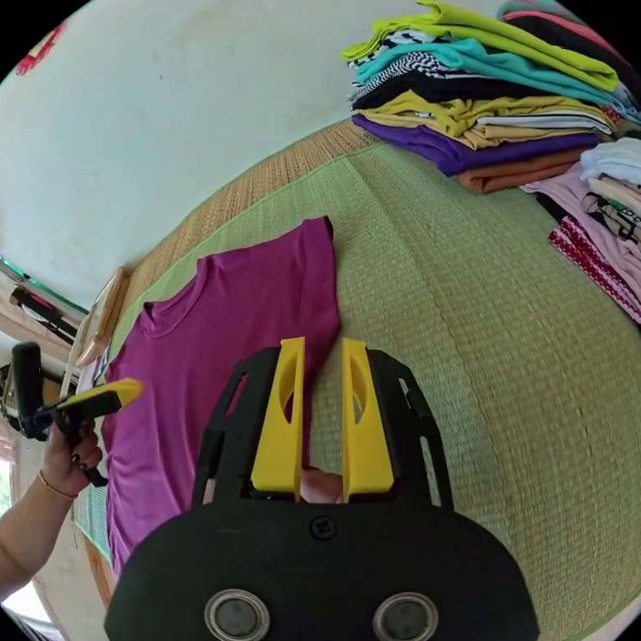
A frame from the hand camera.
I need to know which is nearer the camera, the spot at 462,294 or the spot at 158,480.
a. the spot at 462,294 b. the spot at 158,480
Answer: a.
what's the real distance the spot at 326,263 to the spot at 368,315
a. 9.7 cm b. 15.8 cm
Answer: a.
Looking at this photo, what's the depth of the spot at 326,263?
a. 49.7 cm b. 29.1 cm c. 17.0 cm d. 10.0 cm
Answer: b.
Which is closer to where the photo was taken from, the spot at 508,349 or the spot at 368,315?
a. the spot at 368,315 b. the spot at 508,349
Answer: b.
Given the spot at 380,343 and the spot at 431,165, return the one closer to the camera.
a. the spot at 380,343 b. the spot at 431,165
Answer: a.
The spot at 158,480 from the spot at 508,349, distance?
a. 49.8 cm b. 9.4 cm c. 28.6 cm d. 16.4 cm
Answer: a.
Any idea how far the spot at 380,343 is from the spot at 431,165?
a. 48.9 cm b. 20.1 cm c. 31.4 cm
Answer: c.
